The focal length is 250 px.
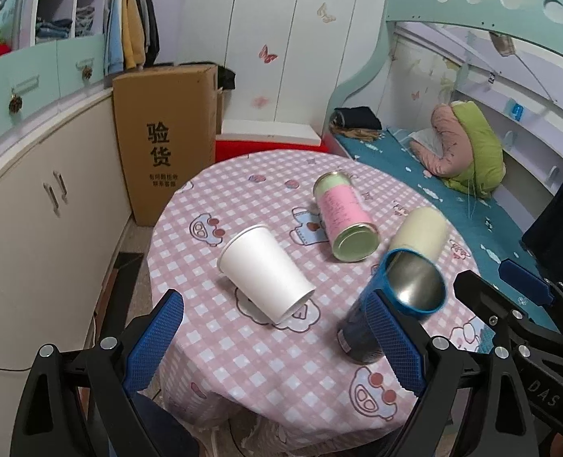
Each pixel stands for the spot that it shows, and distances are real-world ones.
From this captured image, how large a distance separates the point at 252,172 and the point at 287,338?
32.4 cm

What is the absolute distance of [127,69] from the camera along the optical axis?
2.723ft

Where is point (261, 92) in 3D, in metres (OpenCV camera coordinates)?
(-0.130, -0.927, 1.499)

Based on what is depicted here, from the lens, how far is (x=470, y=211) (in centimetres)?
108.4

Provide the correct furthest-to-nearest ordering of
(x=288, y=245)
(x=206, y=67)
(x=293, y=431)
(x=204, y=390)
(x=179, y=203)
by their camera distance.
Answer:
(x=206, y=67)
(x=179, y=203)
(x=288, y=245)
(x=204, y=390)
(x=293, y=431)

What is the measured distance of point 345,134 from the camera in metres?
1.498

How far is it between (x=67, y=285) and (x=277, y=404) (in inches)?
32.32

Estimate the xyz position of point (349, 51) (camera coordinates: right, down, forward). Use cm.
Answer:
(47.9, -121.9, 134.8)

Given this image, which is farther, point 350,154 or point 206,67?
point 350,154

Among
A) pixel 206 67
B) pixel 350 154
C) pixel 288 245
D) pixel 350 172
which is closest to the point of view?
pixel 288 245

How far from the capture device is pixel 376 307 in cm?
10.2

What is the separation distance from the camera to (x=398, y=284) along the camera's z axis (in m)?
0.169

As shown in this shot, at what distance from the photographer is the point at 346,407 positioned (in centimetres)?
18.3

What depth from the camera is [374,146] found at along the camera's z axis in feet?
4.874

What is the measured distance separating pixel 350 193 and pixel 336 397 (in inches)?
10.13

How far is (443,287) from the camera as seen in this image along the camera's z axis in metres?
0.164

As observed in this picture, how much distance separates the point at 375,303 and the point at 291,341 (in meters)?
0.157

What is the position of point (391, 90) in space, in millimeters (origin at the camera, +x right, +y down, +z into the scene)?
(852, -1055, 1555)

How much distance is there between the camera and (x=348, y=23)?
1195mm

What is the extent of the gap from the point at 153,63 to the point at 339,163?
1346mm

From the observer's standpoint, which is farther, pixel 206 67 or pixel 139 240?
pixel 139 240

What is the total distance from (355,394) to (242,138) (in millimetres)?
1425

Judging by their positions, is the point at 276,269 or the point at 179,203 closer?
the point at 276,269
